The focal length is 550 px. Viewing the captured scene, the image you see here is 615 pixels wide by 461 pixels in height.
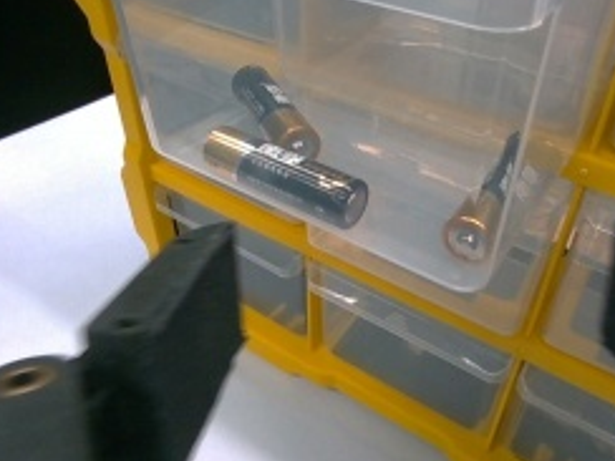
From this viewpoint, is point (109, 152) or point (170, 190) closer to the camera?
point (170, 190)

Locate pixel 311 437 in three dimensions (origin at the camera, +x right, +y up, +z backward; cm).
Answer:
(0.3, -12.3, -33.0)

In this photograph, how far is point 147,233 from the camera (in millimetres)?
380

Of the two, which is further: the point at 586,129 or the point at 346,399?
the point at 346,399

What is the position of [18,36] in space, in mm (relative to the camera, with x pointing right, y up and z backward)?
(-486, 331, -990)

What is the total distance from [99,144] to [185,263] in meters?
0.56

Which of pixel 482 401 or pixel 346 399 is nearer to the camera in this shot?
pixel 482 401

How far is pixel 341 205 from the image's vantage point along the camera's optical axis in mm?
140

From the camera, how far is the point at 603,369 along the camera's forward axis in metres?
0.21

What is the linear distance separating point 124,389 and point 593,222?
0.558ft

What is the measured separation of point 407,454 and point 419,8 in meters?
0.29

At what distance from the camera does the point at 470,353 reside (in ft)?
0.82

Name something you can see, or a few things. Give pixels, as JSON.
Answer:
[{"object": "pulled-out drawer", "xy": [349, 49]}]

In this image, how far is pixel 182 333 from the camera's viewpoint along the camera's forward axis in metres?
0.08

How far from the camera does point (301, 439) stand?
0.33m

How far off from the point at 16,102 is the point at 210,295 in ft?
3.52

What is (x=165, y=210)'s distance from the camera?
35.7 cm

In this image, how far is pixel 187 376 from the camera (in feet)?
0.26
